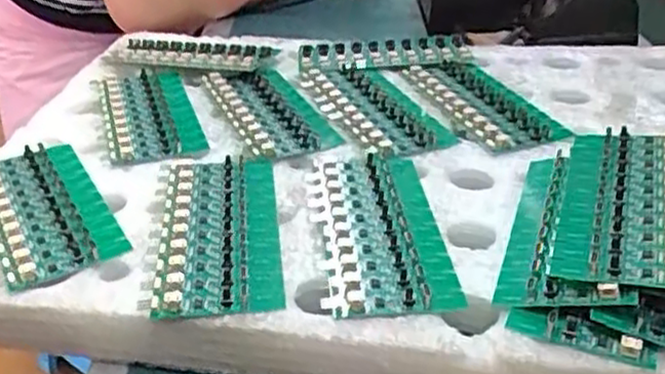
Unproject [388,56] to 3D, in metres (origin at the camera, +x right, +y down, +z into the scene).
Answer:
(0.046, -0.106, 0.599)

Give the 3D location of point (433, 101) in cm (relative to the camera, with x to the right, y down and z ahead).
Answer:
(7.2, -6.1, 52.7)

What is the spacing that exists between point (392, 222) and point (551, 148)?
131 millimetres

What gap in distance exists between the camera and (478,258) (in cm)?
37.8

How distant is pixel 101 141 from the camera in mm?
483

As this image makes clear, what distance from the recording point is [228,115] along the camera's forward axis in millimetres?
517

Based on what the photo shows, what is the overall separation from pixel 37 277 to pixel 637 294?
0.925ft

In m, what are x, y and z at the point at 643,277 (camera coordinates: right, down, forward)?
(0.135, 0.039, 0.324)

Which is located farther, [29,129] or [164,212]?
[29,129]

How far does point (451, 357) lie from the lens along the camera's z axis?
1.060ft

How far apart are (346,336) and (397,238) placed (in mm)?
71

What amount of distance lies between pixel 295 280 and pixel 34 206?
0.542ft

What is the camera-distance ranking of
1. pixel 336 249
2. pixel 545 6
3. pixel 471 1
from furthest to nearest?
1. pixel 471 1
2. pixel 545 6
3. pixel 336 249

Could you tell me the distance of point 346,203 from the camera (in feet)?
1.362

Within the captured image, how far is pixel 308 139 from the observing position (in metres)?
0.479

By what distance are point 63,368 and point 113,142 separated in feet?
3.454

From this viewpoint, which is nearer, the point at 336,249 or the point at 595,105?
the point at 336,249

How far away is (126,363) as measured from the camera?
1.182 ft

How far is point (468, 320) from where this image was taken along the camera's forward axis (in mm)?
340

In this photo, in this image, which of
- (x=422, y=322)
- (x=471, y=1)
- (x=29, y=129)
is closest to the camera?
(x=422, y=322)

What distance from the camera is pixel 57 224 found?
399mm

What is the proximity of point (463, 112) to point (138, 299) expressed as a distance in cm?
26.4

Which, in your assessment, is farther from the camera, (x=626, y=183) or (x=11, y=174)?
(x=11, y=174)
